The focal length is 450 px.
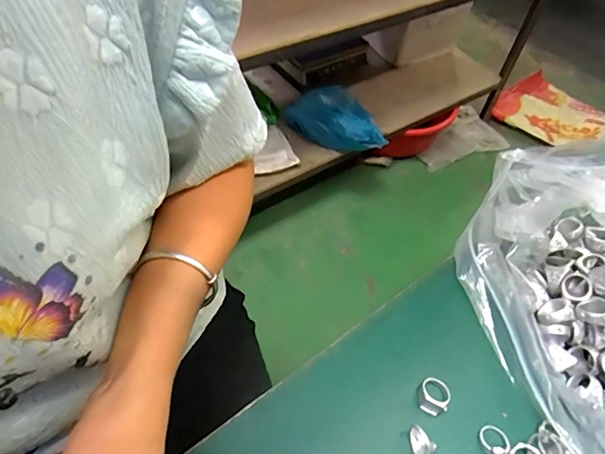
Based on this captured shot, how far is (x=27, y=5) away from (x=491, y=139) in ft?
5.434

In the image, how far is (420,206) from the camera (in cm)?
142.4

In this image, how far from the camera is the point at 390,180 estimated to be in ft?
4.872

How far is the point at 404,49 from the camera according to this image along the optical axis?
1483mm

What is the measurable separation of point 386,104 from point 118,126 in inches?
54.88

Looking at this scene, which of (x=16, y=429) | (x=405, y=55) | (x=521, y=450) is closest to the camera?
(x=16, y=429)

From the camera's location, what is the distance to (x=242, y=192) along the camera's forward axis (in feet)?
1.210

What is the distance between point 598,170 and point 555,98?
5.656 ft

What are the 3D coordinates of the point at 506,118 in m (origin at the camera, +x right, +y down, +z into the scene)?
(0.760, -0.403, 1.683)

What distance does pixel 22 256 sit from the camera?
189mm

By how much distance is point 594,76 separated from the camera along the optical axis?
176.4 centimetres

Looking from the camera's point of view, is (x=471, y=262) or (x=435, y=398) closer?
(x=435, y=398)

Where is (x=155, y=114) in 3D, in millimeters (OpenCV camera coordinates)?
(-77, -59, 235)

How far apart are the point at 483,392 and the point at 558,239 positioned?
166mm

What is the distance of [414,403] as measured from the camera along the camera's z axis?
13.26 inches

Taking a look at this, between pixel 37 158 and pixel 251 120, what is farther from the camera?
pixel 251 120

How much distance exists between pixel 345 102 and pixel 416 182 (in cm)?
40.3

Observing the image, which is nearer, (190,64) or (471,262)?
(190,64)

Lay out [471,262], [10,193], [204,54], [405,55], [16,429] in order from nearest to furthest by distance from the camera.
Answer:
[10,193], [204,54], [16,429], [471,262], [405,55]

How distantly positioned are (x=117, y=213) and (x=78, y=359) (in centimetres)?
9.1

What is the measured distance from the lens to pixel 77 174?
0.655 feet

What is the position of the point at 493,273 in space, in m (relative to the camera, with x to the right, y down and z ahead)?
(0.168, 0.041, 0.398)

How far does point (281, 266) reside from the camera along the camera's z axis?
4.029ft
